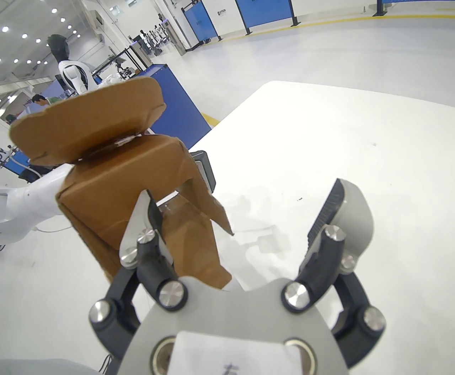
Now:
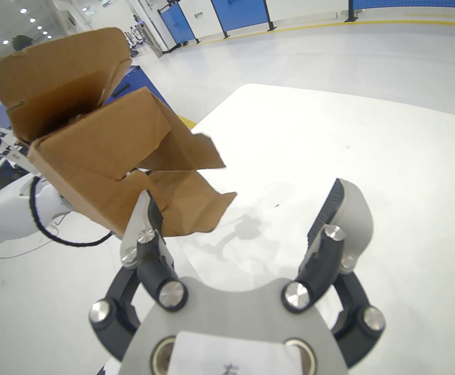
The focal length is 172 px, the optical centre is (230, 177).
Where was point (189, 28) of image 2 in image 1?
[212, 26]
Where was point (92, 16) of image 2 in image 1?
[118, 16]
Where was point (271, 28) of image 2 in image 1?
[294, 23]
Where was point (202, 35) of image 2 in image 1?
[224, 32]
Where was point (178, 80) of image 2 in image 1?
[200, 78]
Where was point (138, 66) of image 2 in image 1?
[166, 65]
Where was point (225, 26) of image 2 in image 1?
[248, 23]
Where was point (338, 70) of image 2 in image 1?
[366, 66]
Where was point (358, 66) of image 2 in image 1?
[388, 62]
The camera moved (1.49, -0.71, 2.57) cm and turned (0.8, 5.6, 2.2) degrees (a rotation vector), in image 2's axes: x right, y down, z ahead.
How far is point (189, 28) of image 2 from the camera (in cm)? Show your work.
Match in image 1: (212, 26)
Lens distortion: too large to triangulate
Estimated depth ≈ 432.3 cm
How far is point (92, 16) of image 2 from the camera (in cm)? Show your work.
Match in image 1: (118, 16)
Lens distortion: too large to triangulate
Estimated depth ≈ 407.2 cm
